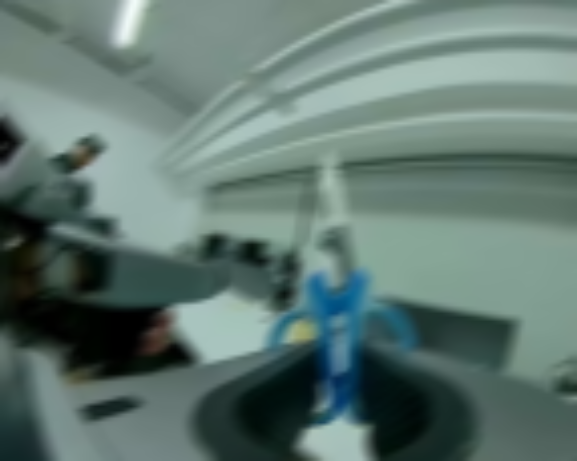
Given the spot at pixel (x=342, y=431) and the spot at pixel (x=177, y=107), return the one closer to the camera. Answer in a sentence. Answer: The spot at pixel (x=342, y=431) and the spot at pixel (x=177, y=107) differ in depth, and the closer of them is the spot at pixel (x=342, y=431).
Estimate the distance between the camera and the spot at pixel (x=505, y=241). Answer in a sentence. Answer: The spot at pixel (x=505, y=241) is at a depth of 653 mm.
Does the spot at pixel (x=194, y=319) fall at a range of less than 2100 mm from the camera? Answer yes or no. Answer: yes
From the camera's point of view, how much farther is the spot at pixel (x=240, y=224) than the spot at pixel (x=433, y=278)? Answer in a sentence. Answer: Relative to the spot at pixel (x=433, y=278), the spot at pixel (x=240, y=224) is further back by 1427 mm.
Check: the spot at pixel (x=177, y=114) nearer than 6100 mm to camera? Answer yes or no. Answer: yes
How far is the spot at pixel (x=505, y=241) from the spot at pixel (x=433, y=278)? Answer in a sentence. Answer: The direct distance between the spot at pixel (x=505, y=241) and the spot at pixel (x=433, y=278) works out to 423 mm.
